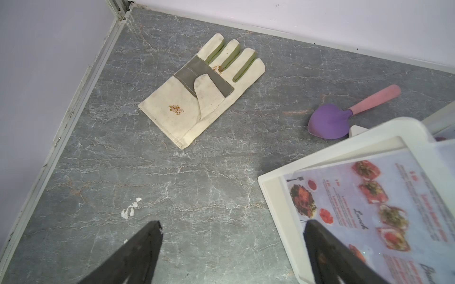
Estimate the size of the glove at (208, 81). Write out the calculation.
Actual span ≈ 24.8 cm
Edges: (159, 128), (243, 49)
Apparent span = √((243 - 159)² + (128 - 49)²) = 115 px
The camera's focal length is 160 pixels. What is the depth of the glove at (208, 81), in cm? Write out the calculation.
Distance from the camera = focal length × actual span / apparent span = 160 × 24.8 / 115 = 34.5 cm
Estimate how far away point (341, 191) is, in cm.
15.3
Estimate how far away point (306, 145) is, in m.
0.32
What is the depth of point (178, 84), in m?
0.34
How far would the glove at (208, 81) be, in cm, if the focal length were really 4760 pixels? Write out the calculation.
Distance from the camera = focal length × actual span / apparent span = 4760 × 24.8 / 115 = 1026.5 cm
